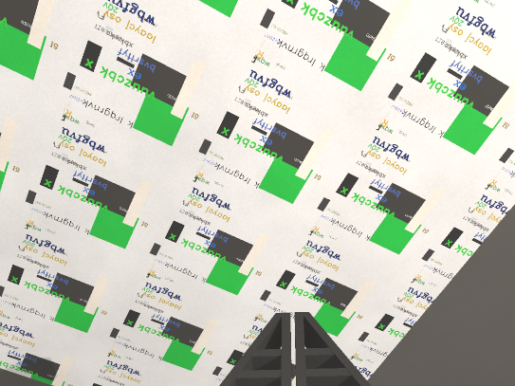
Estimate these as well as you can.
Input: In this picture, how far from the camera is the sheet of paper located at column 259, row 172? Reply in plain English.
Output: The camera is 20.2 cm from the sheet of paper.
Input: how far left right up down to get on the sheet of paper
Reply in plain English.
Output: It needs 1.2 cm left and 0.5 cm up.
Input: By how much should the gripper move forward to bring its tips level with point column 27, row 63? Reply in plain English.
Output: About 8.5 cm.
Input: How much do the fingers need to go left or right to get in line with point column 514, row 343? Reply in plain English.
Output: Something like 10.7 cm right.
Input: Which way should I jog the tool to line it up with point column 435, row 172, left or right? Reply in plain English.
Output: Point column 435, row 172? right.
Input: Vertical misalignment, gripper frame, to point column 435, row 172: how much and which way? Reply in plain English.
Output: Shift 0.4 cm up to line up.
